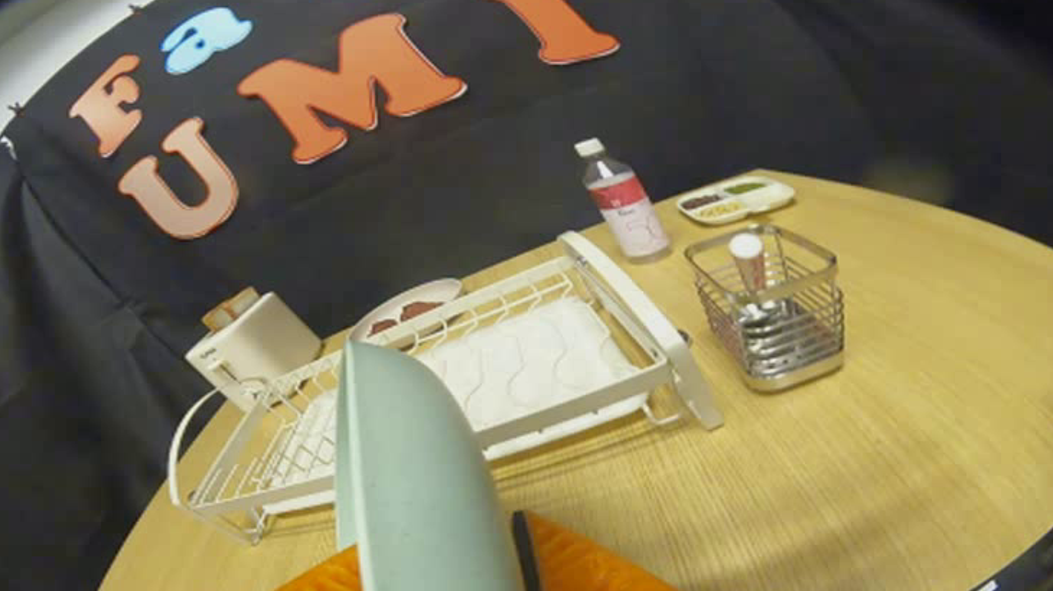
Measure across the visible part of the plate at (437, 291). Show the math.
Real span ≈ 20.1 cm
Edges: (352, 330), (460, 281)
Span in pixels = √((460 − 352)² + (330 − 281)²) = 119 px
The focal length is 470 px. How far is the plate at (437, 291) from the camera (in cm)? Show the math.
Depth = focal length × real span ÷ span in pixels = 470 × 20.1 ÷ 119 = 79.4 cm
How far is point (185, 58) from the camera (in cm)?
64.3
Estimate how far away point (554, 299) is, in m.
0.551
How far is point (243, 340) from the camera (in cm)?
62.8
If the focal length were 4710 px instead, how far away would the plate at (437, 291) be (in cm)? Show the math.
Depth = focal length × real span ÷ span in pixels = 4710 × 20.1 ÷ 119 = 795.6 cm
